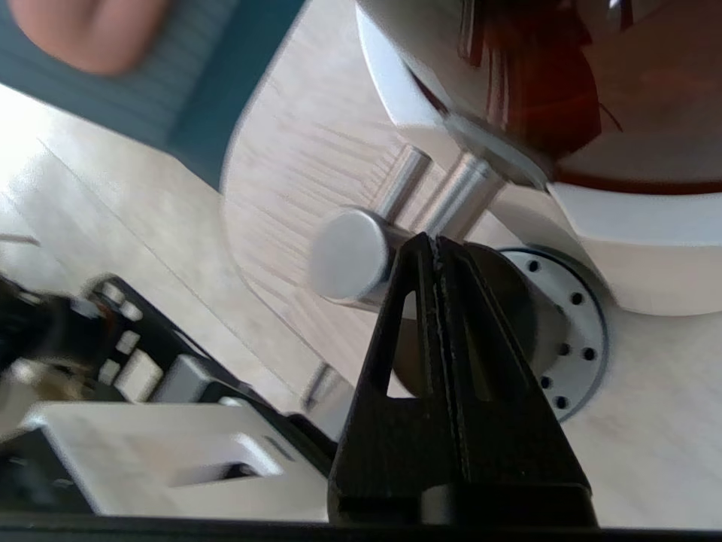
is the tap located at <351, 255> further away than 0.05 meters from cam yes
what depth is the spot at <510, 239> at
Use metres. Tell me briefly. 0.36 meters, roughly.
Compute the norm of the vector from the spot at <224, 91> to the tap located at <351, 255>. Use metres. Tell me briefly. Approximately 1.09 meters.
What's the z-distance of the spot at <225, 290> from the camera? Use metres. Answer in a sentence. It's 1.66 meters away.
So how far away from us is the spot at <285, 203> in this picture? Use metres. Tell me briefly. 0.50 meters or so.
the depth at the spot at <285, 359>? Use metres. Tell me briefly. Roughly 1.48 meters from the viewpoint.
Give the depth of the spot at <272, 326> relative to the camera. Use metres. Tell me briefly. 1.53 meters, roughly.
